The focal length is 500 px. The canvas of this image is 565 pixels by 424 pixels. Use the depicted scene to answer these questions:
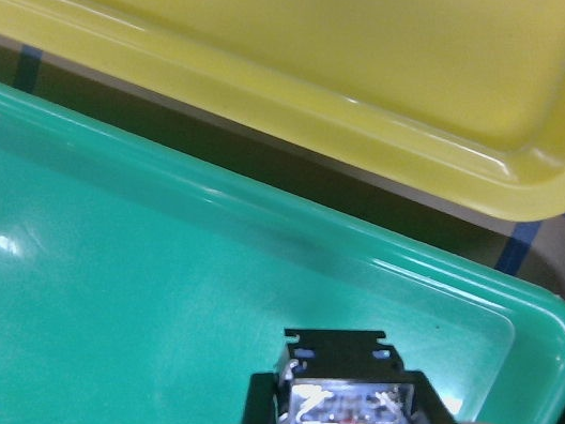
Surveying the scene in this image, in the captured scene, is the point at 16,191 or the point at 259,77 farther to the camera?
the point at 16,191

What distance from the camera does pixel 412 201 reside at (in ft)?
0.72

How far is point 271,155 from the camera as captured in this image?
22.6 centimetres

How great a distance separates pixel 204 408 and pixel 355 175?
0.452 feet

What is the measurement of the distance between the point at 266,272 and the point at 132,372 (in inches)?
3.45

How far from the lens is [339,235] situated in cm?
20.6

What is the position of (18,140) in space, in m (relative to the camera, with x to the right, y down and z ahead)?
(-0.124, -0.033, 0.239)

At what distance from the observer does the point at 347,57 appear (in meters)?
0.21

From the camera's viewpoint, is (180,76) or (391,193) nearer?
(180,76)

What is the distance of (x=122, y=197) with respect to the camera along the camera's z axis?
23.7 cm

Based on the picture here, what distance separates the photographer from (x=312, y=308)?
23.3cm

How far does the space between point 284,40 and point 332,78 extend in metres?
0.03

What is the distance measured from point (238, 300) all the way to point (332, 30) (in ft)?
0.42

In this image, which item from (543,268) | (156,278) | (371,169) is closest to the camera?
(371,169)

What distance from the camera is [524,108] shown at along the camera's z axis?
0.679 ft

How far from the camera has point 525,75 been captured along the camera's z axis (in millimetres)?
205

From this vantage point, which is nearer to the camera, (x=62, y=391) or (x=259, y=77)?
(x=259, y=77)

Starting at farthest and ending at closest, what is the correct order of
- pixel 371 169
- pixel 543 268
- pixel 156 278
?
pixel 156 278 → pixel 543 268 → pixel 371 169

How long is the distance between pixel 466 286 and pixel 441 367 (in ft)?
0.17

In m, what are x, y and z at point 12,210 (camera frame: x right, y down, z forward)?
(-0.131, -0.001, 0.245)

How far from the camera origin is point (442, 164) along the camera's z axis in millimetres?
189

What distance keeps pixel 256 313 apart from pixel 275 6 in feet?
0.45

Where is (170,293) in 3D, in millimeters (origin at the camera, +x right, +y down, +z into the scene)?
(-54, 39, 241)
